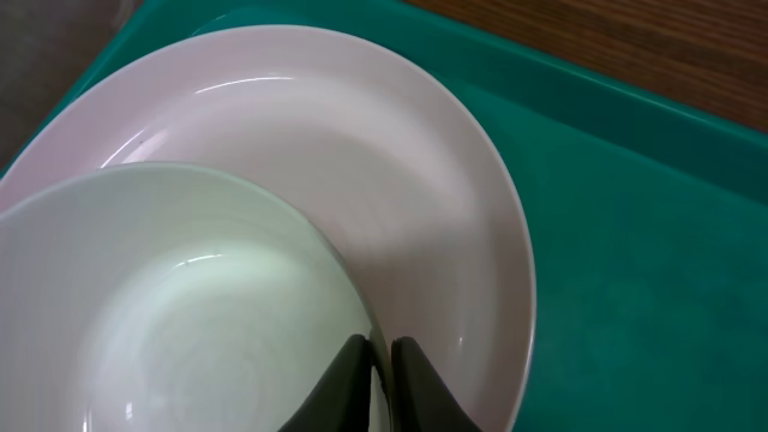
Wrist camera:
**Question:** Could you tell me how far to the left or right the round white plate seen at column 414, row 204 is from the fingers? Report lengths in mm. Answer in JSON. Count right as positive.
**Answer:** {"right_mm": 12}

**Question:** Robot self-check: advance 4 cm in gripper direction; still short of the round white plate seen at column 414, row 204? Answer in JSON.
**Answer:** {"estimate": true}

